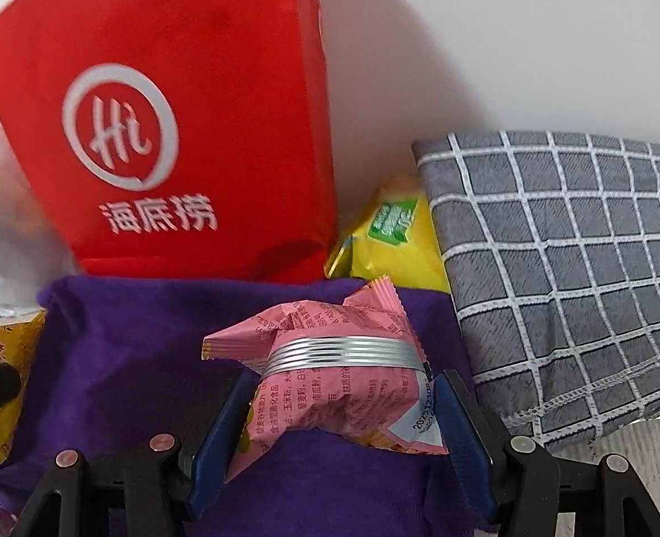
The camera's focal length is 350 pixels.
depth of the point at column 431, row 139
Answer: 24.5cm
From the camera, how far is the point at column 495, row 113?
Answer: 25.2cm
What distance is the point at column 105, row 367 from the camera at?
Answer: 22.6cm
